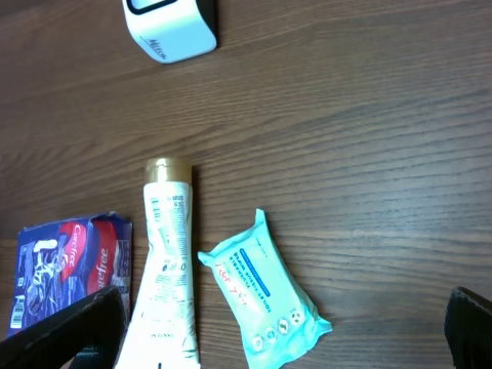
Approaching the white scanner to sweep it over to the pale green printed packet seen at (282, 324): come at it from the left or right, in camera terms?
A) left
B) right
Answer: A
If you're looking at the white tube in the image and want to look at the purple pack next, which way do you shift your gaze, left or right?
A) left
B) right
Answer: A
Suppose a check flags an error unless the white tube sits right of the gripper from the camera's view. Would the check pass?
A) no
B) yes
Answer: A
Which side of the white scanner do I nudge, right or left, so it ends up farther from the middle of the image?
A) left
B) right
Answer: B
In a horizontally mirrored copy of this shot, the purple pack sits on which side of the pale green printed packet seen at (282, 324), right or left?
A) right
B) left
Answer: A
